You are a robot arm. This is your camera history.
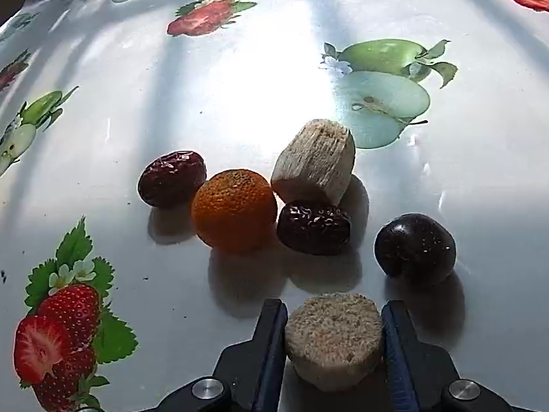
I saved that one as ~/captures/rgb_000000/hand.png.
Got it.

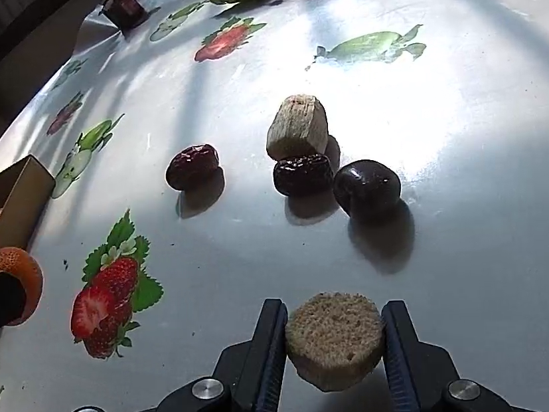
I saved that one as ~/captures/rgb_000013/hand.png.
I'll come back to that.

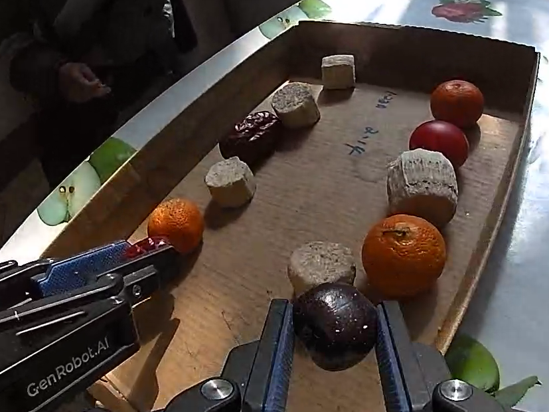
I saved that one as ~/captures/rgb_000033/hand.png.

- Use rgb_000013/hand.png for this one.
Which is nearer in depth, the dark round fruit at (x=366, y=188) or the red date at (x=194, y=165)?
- The dark round fruit
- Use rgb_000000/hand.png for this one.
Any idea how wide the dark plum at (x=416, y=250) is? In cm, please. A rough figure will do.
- Roughly 3 centimeters
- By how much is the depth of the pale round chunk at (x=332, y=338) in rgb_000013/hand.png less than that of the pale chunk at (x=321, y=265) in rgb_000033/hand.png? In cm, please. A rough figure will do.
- 7 centimeters
